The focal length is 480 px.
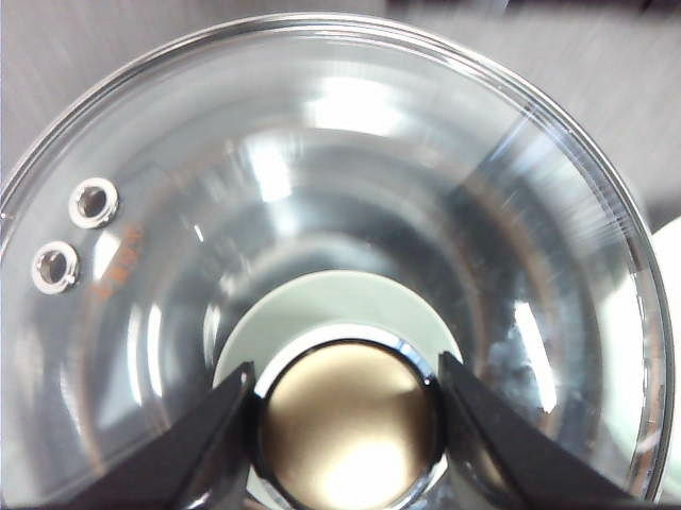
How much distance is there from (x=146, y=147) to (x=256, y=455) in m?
0.12

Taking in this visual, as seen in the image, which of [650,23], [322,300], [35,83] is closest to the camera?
[322,300]

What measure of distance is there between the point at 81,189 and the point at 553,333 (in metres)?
0.20

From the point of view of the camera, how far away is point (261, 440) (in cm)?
10.7

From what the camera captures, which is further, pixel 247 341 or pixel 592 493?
pixel 247 341

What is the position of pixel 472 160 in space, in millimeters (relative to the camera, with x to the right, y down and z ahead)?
(50, -39, 203)

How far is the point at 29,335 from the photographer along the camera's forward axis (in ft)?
0.58

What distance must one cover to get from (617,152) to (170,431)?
0.37m

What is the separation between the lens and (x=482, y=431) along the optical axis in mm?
90

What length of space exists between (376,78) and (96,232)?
12.2 cm

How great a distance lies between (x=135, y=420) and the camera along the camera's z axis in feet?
0.69

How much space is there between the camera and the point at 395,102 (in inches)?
7.47

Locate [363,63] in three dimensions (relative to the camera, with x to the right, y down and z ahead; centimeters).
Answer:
(0.3, -7.2, 18.1)

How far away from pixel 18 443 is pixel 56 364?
0.03m

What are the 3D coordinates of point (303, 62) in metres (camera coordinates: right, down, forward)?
(-0.019, -0.072, 0.180)

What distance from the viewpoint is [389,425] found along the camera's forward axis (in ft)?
0.36

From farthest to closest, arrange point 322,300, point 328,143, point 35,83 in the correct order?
point 35,83, point 328,143, point 322,300

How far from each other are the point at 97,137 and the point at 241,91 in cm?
5.3

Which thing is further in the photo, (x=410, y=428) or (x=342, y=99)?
(x=342, y=99)

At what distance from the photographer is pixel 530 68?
0.36m

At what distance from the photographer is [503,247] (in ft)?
0.75

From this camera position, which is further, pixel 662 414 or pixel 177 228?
pixel 177 228

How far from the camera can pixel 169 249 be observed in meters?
0.21
